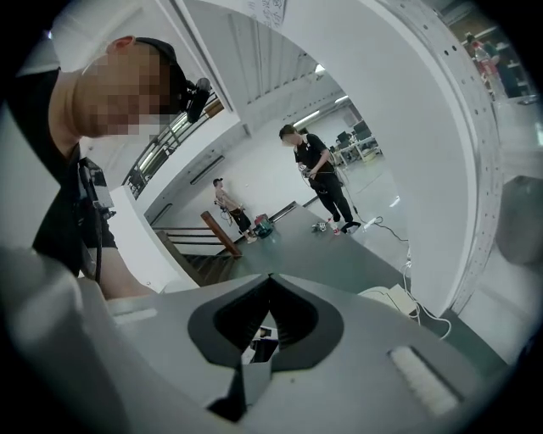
- Work out how far the point at (211, 242) is from the camera's viewpoint. In metres, please. Return JSON.
- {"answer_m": 3.29}
- Estimate the camera's range to the point at (229, 270). In metres, please. Return JSON.
- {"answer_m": 2.39}
- I want to know how far the point at (242, 247) is from the camera. In metres, please. Return JSON.
- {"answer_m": 3.29}
- From the camera, how far is the point at (271, 197) in metres? Return JSON.
- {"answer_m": 3.90}
